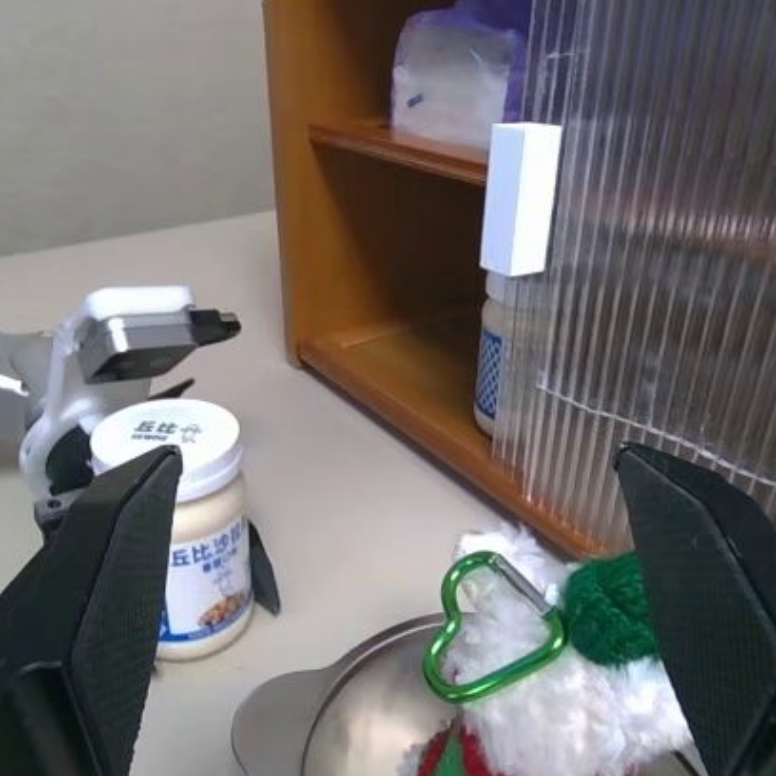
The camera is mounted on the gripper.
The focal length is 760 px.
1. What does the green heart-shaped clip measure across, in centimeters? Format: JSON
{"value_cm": 4.0}
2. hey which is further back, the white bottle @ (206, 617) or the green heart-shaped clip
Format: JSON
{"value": "white bottle"}
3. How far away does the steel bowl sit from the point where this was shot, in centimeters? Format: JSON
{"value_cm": 26.0}
